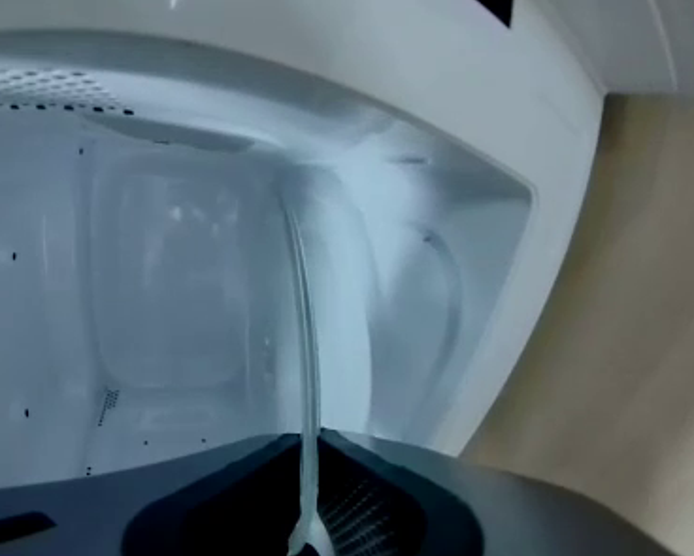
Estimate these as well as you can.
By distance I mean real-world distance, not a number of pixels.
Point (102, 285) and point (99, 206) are 83 mm apart.
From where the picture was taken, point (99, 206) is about 208 mm away.
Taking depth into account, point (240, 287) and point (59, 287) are 185 mm apart.
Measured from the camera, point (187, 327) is 295 mm away.
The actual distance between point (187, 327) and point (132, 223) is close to 131 mm.
